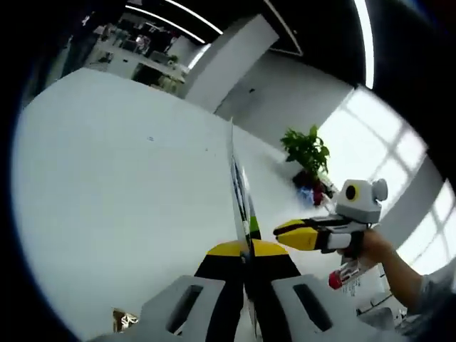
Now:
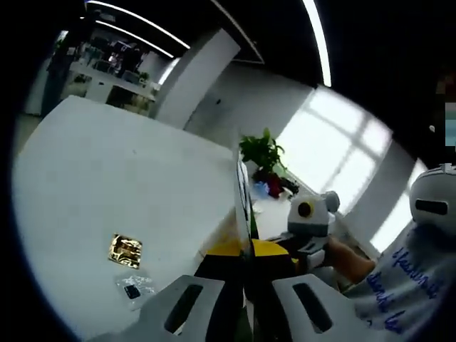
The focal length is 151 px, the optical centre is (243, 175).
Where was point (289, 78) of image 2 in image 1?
[328, 74]
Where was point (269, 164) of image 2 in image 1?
[315, 167]
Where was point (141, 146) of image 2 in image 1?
[163, 130]
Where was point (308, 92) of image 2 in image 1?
[347, 92]
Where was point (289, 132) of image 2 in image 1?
[326, 131]
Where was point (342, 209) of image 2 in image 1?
hidden
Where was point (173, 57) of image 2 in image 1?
[204, 42]
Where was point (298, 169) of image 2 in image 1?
[331, 172]
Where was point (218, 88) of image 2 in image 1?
[252, 76]
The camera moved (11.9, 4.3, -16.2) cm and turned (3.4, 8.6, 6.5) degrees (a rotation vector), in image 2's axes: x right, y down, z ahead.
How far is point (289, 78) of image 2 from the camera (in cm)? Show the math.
Match in image 1: (328, 74)
Lens distortion: too large to triangulate
Depth by eye ≈ 245.2 cm
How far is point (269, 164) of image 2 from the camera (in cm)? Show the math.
Match in image 1: (315, 167)
Lens distortion: too large to triangulate
Depth by eye ≈ 111.8 cm
